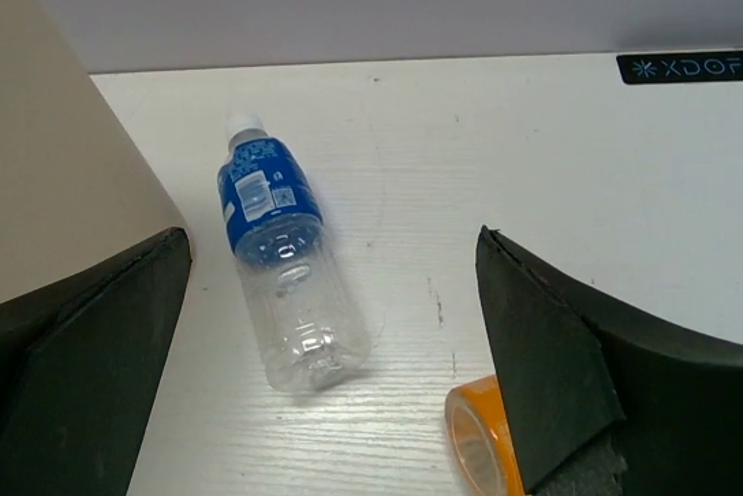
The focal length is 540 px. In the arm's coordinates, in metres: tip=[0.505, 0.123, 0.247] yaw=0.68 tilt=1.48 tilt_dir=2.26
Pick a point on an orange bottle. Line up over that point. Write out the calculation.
Orange bottle: at (481, 442)
Where the gripper would land: (384, 409)
Offset right in the image ~ 0.052 m
Offset up in the image ~ -0.028 m
Image right, in the arm's axes = (cos(yaw), sin(yaw)) = (cos(0.68), sin(0.68)) = (0.778, 0.629)
Image up, in the arm's axes = (-sin(yaw), cos(yaw)) = (-0.629, 0.778)
Move = offset right * image right + offset up * image up = 0.052 * (0.778, 0.629) + (-0.028) * (-0.629, 0.778) = (0.058, 0.011) m
Target = tip + move = (0.505, 0.123) + (0.058, 0.011) = (0.563, 0.134) m
Distance to move = sqrt(0.058**2 + 0.011**2) = 0.059 m
Lined up before moving (within 0.02 m)? 0.059 >= 0.02, so no
